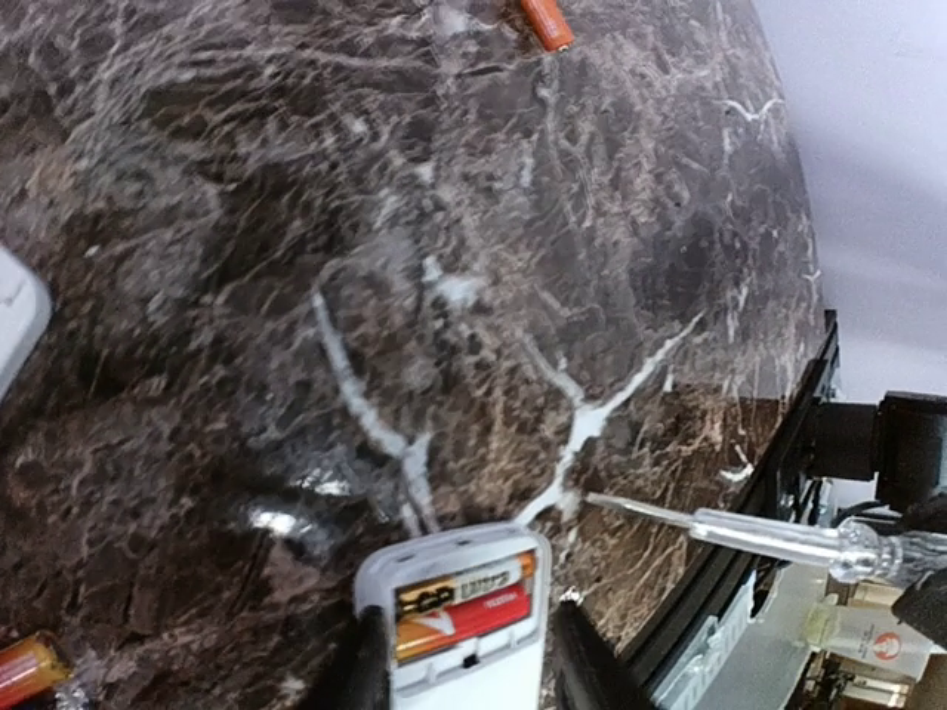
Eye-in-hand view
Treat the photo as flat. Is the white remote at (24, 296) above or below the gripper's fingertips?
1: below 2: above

2

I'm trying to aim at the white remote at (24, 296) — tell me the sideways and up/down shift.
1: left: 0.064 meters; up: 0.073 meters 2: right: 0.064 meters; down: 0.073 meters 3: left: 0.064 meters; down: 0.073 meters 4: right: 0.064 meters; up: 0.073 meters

1

